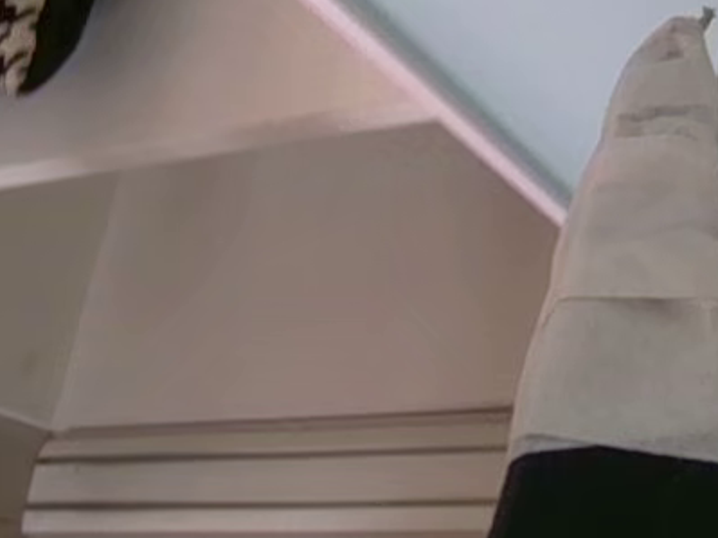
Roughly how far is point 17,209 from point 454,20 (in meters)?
0.934

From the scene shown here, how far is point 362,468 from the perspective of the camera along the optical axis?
1.040m

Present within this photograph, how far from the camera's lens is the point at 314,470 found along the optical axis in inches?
42.10

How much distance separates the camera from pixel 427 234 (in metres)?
1.091

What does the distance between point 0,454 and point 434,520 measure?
1.506ft

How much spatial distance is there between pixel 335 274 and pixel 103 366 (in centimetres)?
27.0

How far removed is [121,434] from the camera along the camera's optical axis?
1206mm

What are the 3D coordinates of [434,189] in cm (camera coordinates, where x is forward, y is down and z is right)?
(110.3, -7.6, 7.3)

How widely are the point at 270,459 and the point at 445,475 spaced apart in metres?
0.181

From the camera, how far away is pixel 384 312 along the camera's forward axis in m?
1.086

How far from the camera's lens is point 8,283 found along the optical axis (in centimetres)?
120.6

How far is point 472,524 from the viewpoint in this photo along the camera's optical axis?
958 mm

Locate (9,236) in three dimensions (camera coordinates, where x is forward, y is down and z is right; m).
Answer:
(1.206, -0.036, -0.326)

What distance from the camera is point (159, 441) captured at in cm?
117.9

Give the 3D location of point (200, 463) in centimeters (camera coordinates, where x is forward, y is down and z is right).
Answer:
(114.0, 17.4, -13.7)

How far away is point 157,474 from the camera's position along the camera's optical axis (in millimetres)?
1163
